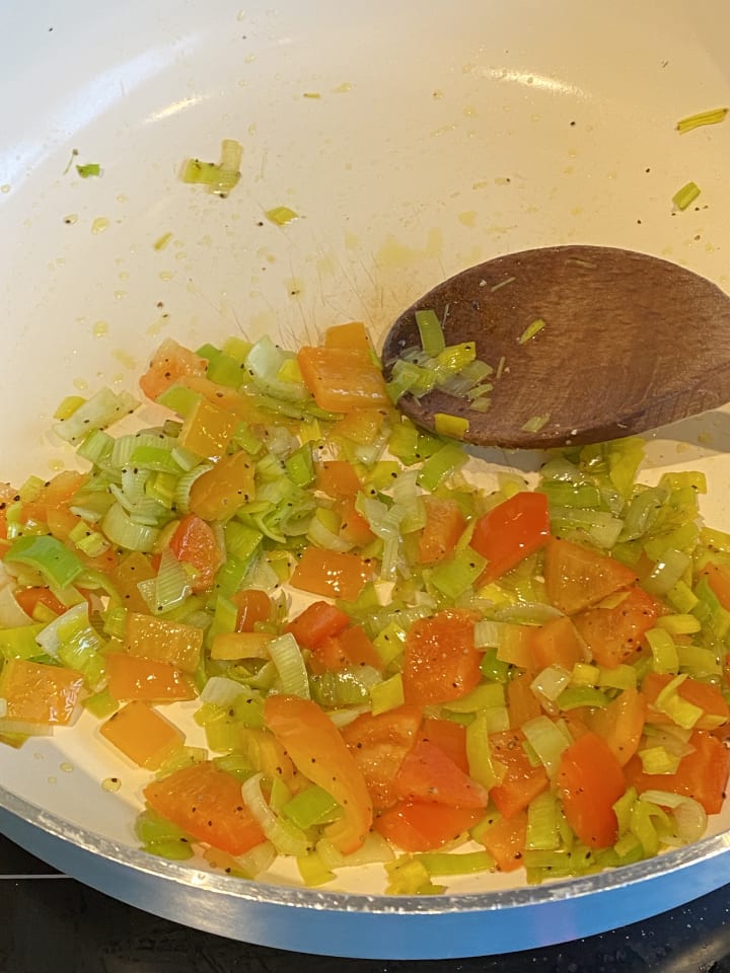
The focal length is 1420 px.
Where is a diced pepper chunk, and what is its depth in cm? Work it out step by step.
Pixel: (142, 734)
Edges: (106, 720), (174, 748)
Span in pixels = sqrt((174 - 106)^2 + (748 - 720)^2) = 74 px
Real span ≈ 1.7 cm
Depth = focal length * real span / span in pixels = 1420 * 1.7 / 74 = 32.6 cm
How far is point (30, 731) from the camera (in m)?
0.327
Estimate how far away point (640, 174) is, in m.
0.402
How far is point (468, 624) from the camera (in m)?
0.333
